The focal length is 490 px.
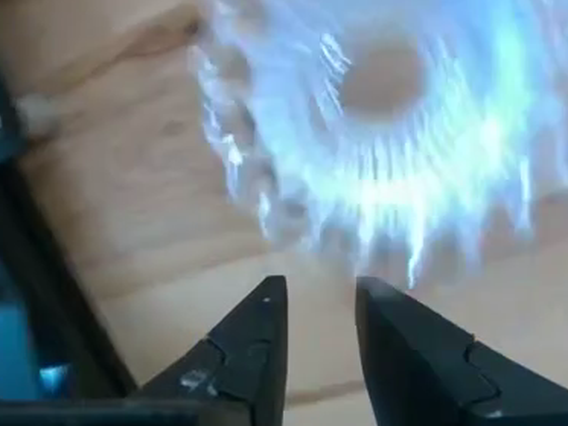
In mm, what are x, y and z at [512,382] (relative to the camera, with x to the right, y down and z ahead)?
(28, 21, 61)

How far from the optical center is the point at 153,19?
0.450 ft

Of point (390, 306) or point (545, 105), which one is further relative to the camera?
point (545, 105)

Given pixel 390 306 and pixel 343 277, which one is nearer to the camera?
pixel 390 306

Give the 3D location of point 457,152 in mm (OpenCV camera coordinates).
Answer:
(49, -17, 139)

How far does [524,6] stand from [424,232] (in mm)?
65

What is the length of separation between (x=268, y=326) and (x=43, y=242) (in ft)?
0.36

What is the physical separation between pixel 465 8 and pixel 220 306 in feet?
0.38

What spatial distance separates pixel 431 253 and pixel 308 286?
0.04 m

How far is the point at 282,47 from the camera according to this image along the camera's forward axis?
13.6 cm

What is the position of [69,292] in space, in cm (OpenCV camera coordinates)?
(-7.2, 2.7, 16.2)

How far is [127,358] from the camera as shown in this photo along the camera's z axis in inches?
7.05

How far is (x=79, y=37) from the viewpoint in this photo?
0.464ft

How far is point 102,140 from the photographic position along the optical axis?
15.2 centimetres

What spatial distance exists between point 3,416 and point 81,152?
13.1cm

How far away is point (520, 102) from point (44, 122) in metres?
0.14

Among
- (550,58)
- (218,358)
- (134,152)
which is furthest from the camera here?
(134,152)

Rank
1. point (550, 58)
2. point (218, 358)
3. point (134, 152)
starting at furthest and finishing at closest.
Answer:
point (134, 152), point (550, 58), point (218, 358)

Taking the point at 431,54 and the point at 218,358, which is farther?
the point at 431,54

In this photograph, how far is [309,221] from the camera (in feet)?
0.50

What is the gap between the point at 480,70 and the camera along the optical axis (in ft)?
0.43

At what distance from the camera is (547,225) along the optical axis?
0.14 m

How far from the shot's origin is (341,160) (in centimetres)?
14.4
